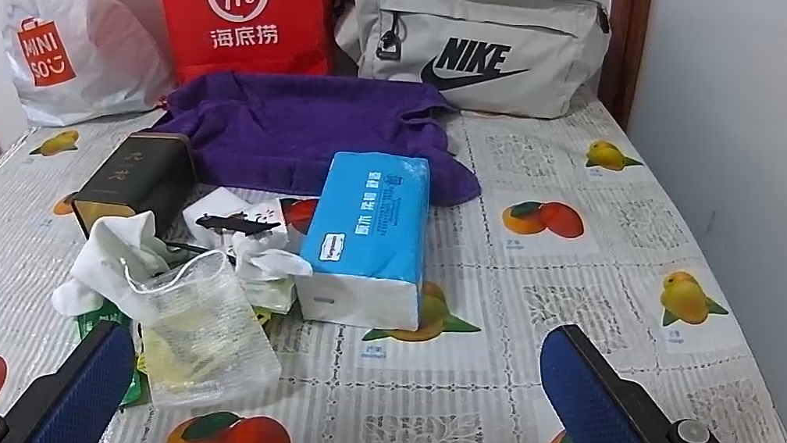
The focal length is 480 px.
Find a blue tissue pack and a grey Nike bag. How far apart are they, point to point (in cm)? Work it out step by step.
Blue tissue pack: at (365, 240), depth ≈ 34.8 cm
Grey Nike bag: at (499, 42), depth ≈ 56.9 cm
Difference in the image plane ≈ 29.0 cm
Depth difference = 56.9 − 34.8 = 22.1 cm
Total distance = √(difference in the image plane² + depth difference²) = √(29.0² + 22.1²) = 36.5 cm
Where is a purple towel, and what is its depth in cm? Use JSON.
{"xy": [256, 130], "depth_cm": 58.6}
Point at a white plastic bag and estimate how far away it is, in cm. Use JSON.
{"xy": [83, 59], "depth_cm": 57.2}
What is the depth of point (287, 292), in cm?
33.0
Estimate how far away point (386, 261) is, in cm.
33.3
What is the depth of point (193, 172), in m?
0.50
